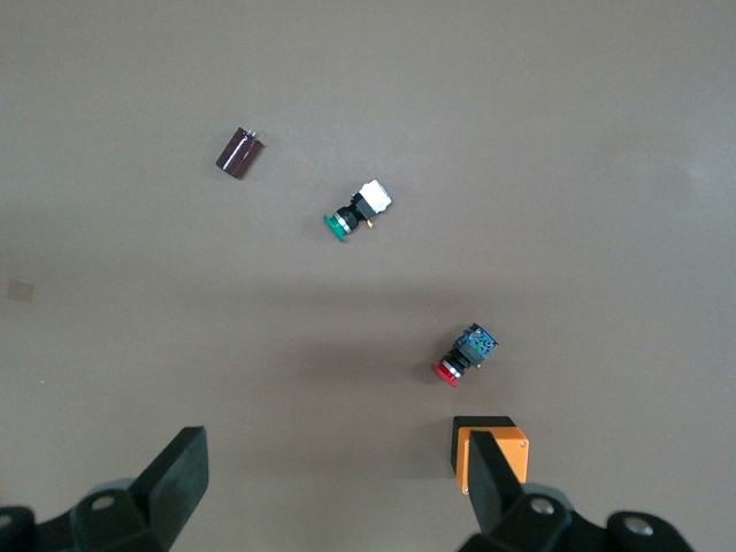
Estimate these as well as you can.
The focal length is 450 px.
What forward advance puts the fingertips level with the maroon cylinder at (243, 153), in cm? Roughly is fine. 36 centimeters.
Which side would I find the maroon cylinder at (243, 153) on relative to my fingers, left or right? Left.
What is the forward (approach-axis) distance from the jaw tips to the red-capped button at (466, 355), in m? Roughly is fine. 0.37 meters.
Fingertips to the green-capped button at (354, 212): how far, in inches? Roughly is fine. 15 inches.
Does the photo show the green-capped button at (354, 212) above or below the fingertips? Above.
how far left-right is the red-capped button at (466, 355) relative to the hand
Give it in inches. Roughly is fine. 5 inches right.
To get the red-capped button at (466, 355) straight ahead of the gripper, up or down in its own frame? Down.
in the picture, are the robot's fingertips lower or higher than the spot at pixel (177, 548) Higher.
